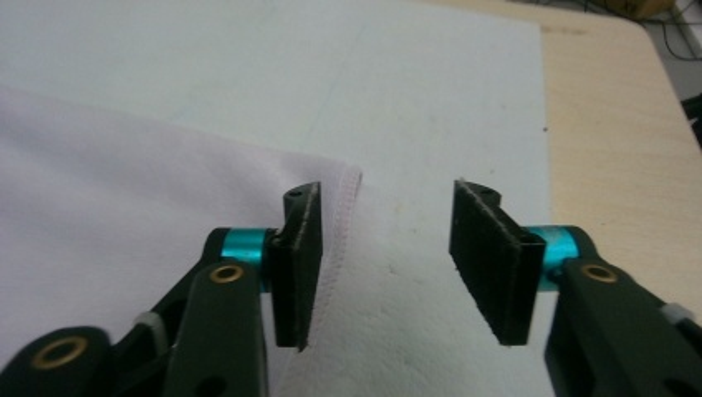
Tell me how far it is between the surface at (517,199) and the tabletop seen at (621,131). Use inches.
~4.9 inches
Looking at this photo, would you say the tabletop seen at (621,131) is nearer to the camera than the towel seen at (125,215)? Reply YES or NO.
NO
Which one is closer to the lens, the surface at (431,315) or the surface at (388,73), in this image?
The surface at (431,315) is closer.
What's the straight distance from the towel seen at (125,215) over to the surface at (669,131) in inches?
Around 12.7 inches.
